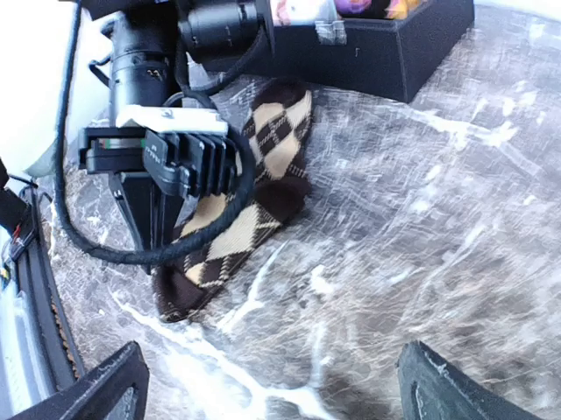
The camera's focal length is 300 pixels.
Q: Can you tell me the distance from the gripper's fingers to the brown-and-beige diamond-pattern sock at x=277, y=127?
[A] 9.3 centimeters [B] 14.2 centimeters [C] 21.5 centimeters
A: [C]
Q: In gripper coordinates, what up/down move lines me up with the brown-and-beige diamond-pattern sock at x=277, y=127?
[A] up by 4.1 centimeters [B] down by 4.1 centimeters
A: [A]
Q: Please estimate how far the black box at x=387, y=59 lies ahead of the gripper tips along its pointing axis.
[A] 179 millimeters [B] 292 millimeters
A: [A]
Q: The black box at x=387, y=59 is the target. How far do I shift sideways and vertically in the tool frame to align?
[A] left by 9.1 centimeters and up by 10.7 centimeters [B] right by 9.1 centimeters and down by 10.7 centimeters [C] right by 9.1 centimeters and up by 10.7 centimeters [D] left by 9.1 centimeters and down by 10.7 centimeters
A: [C]
